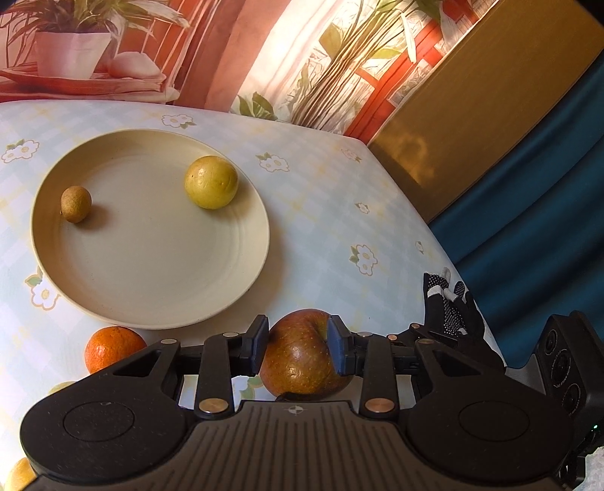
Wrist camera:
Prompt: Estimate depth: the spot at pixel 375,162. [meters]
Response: around 0.533m

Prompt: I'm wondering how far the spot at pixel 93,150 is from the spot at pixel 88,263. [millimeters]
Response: around 108mm

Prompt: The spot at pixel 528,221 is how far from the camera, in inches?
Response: around 20.6in

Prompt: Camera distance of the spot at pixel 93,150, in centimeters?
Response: around 19.1cm

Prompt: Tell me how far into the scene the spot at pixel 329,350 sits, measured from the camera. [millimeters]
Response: around 149mm

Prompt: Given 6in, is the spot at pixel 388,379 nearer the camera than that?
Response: yes

